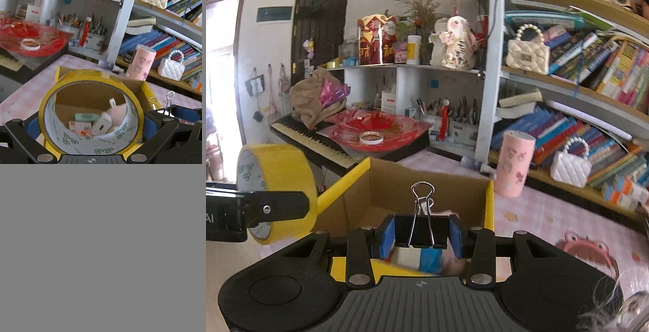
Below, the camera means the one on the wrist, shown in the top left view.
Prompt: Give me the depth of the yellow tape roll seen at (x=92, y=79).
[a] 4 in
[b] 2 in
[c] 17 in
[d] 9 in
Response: a

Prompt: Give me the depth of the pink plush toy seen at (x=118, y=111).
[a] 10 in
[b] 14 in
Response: b

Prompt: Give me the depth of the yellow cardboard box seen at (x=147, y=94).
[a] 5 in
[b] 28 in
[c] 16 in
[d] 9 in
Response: c

